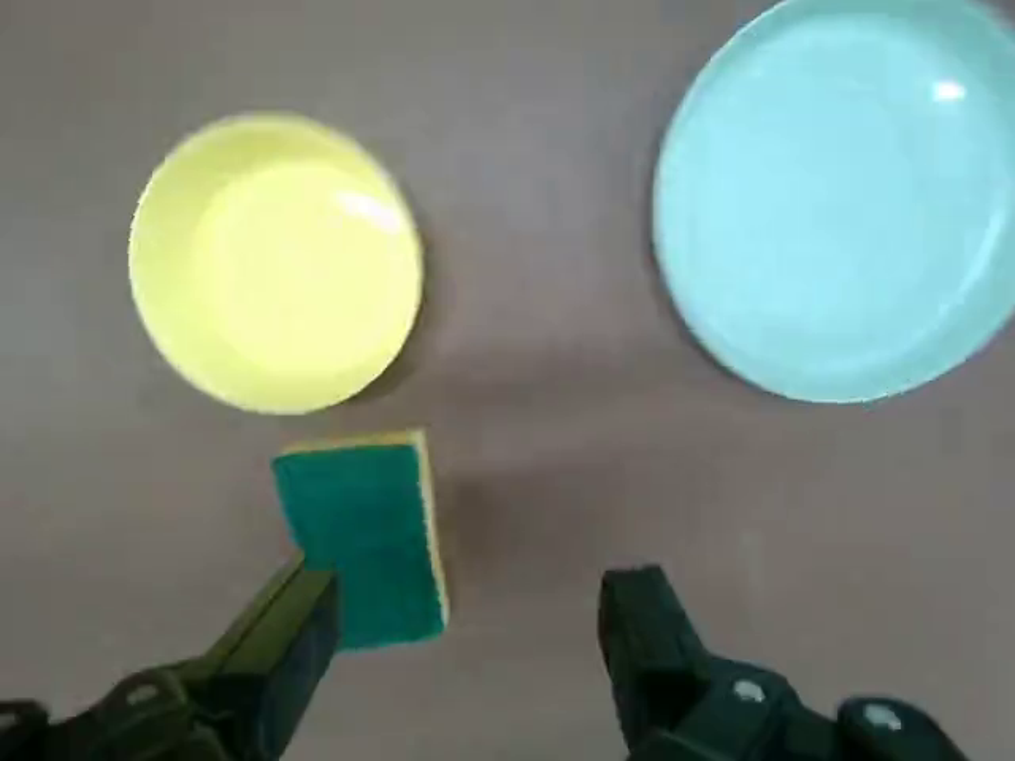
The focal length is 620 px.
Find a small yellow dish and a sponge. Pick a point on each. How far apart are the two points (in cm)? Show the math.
Small yellow dish: at (276, 252), depth ≈ 28.6 cm
Sponge: at (357, 495), depth ≈ 28.1 cm
Gap across the image ≈ 11.9 cm
Depth gap = 28.6 − 28.1 = 0.5 cm
Straight-line distance = √(gap across the image² + depth gap²) = √(11.9² + 0.5²) = 11.9 cm
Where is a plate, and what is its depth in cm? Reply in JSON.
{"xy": [833, 198], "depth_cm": 29.0}
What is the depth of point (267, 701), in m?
0.096
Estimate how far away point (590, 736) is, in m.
0.341
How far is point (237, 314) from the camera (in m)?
0.290
